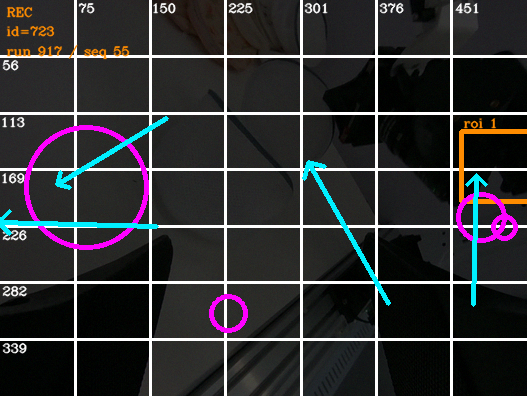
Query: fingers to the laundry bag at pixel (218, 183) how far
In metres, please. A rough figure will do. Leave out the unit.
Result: 0.23
